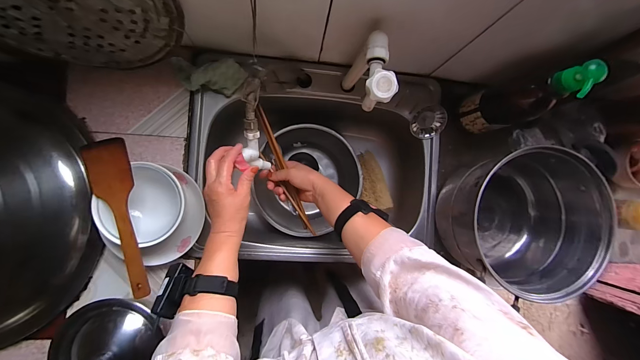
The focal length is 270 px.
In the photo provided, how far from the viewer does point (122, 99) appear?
54.4 cm

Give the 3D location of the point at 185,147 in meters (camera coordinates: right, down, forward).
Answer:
(-0.273, -0.065, 0.552)

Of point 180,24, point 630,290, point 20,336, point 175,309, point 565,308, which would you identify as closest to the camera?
point 175,309

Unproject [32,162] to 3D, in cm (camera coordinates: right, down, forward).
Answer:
(-50.3, -3.1, 47.4)

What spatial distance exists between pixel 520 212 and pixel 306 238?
1.684 feet

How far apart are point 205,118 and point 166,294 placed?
1.116 ft

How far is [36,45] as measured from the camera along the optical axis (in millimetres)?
459

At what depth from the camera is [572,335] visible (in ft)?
5.369

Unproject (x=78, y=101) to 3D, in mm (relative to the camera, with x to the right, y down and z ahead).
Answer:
(-472, -152, 529)

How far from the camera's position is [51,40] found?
44.7 cm

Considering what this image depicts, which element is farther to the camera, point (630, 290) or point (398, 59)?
point (630, 290)

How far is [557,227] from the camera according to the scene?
585 millimetres

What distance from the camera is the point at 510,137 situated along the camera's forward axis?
0.643 m

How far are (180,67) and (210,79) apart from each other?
6.6cm

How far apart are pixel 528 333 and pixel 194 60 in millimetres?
676

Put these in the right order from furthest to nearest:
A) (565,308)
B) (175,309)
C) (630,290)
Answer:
(565,308) > (630,290) > (175,309)

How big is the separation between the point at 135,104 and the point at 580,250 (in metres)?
0.926

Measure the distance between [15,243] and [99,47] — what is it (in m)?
0.366

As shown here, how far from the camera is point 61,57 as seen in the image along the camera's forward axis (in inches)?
19.32

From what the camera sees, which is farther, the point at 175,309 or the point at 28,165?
the point at 28,165

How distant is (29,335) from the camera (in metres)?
0.505

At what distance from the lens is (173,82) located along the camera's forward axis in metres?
0.551

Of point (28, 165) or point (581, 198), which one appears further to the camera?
point (581, 198)
